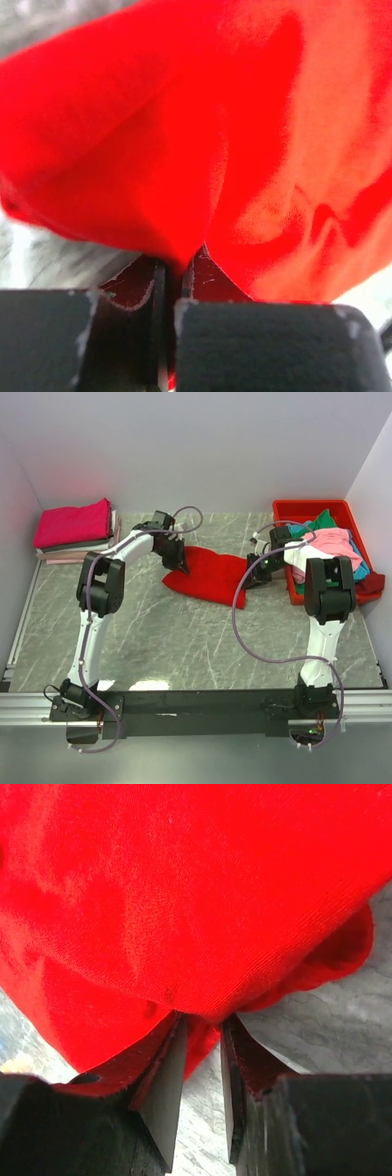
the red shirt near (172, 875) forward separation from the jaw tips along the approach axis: 2 centimetres.
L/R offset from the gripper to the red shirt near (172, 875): Left by 1 centimetre.
